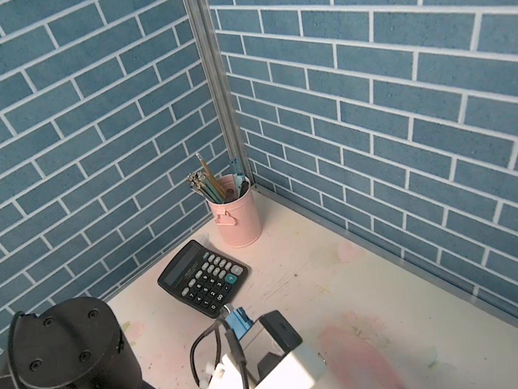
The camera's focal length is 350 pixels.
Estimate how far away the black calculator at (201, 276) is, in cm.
71.9
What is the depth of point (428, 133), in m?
0.473
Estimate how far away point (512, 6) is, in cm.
33.6
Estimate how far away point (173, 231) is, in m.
0.877
